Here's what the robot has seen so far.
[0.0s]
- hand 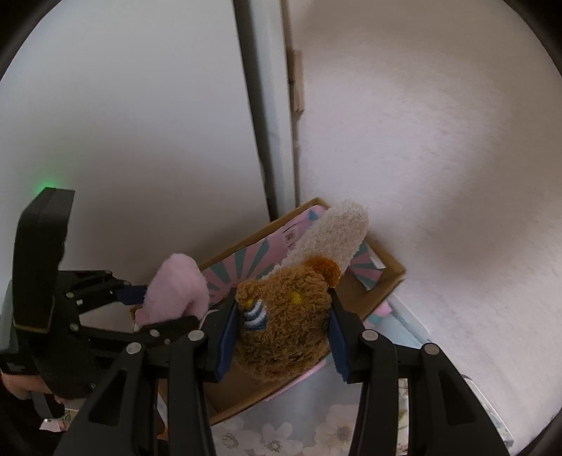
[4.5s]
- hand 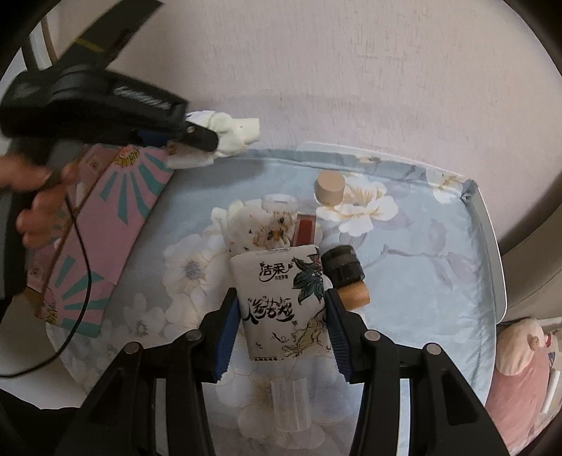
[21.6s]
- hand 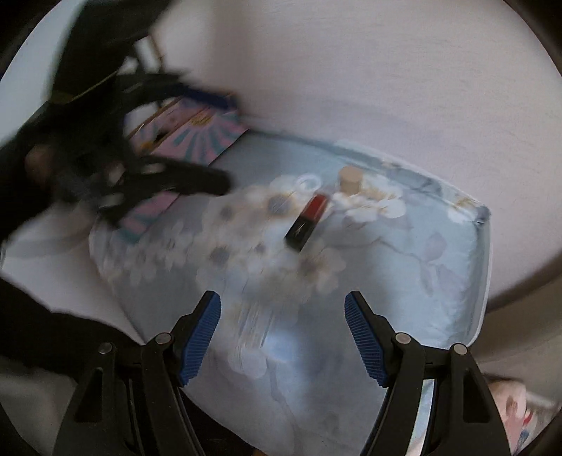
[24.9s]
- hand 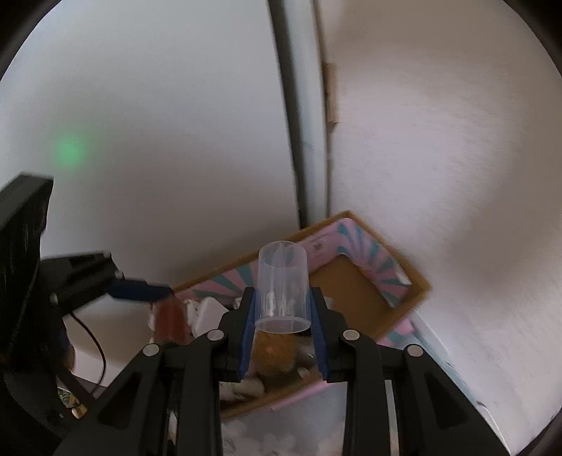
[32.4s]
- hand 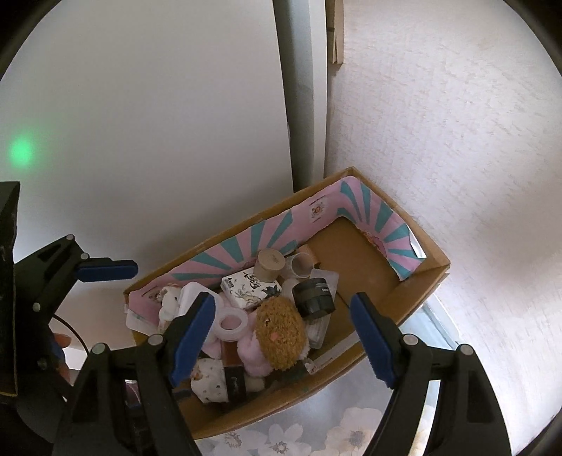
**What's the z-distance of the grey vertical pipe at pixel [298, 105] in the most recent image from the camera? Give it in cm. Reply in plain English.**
Estimated at 21.6 centimetres.

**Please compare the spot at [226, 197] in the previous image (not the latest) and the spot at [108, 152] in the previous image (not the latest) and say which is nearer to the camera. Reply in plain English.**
The spot at [108, 152] in the previous image (not the latest) is closer.

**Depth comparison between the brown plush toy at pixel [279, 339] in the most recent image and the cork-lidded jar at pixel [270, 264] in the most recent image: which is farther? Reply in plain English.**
Farther: the cork-lidded jar

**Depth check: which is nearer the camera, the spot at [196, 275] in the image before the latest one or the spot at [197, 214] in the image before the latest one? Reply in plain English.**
The spot at [197, 214] in the image before the latest one, by the look of it.

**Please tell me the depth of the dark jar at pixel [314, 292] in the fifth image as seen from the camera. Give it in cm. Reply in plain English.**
It's roughly 20.5 centimetres from the lens.

